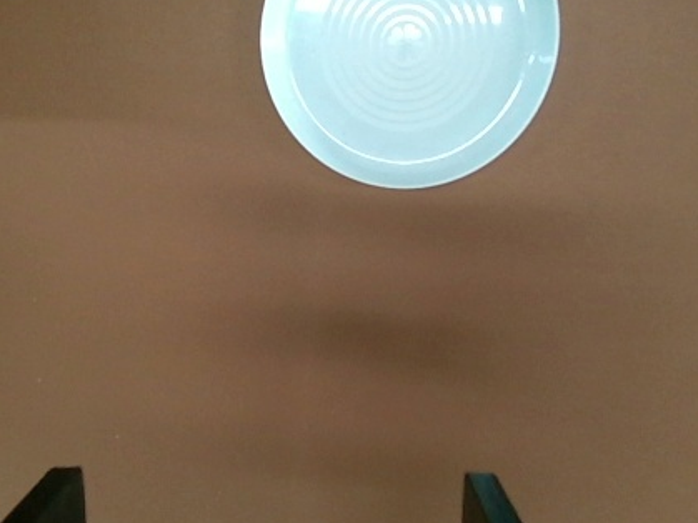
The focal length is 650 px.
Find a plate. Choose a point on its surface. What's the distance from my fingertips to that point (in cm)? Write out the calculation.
Where the fingertips would meet: at (279, 488), depth ≈ 16.4 cm
Plate: at (408, 34), depth ≈ 41.3 cm
Forward = object depth - fingertip depth = 41.3 - 16.4 = 24.9 cm
Right of the fingertips ≈ 6.6 cm
Down from the fingertips ≈ -20.1 cm
Straight-line distance = sqrt(forward^2 + right^2 + down^2) = sqrt(24.9^2 + 6.6^2 + (-20.1)^2) = 32.7 cm
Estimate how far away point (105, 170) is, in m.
0.46
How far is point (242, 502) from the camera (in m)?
0.52
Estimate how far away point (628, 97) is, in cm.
40.8
